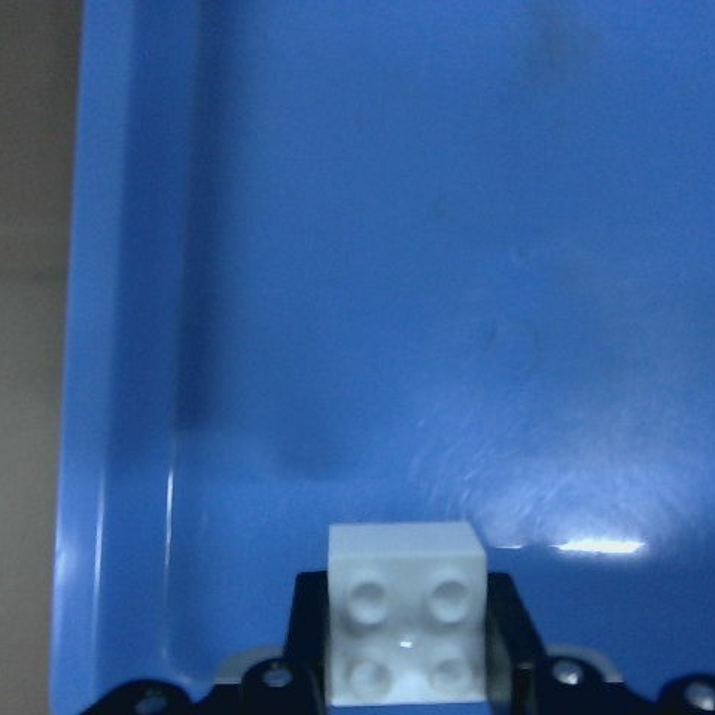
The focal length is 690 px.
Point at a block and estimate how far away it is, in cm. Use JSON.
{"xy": [407, 581], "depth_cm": 14.0}
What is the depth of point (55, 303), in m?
0.23
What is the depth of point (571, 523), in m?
0.23
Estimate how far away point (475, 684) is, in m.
0.14
